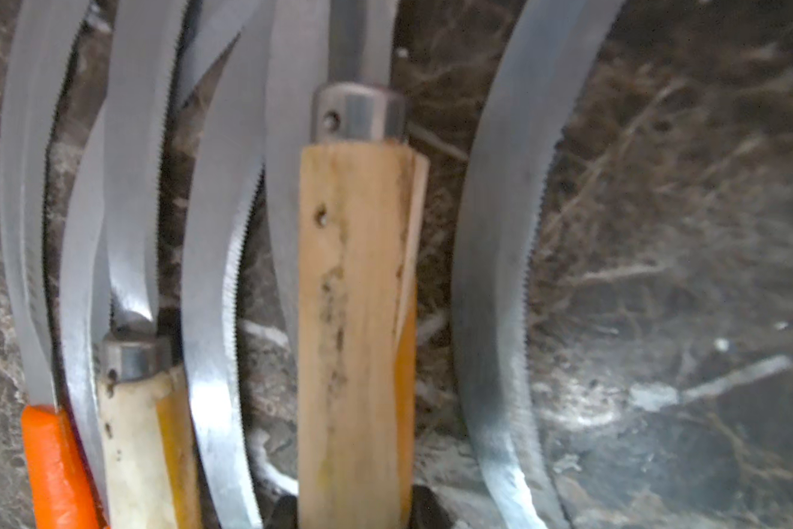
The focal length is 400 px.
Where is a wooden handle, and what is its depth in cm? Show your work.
Position in the image: (147, 427)
Edge pixels: (108, 512), (200, 502)
Span in the image = sqrt((200 - 108)^2 + (512 - 502)^2) = 93 px
Physical span: about 2.3 cm
Distance = focal length * physical span / span in the image = 400 * 2.3 / 93 = 9.9 cm
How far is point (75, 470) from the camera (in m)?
0.132
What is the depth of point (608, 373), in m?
0.086
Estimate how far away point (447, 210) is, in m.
0.084
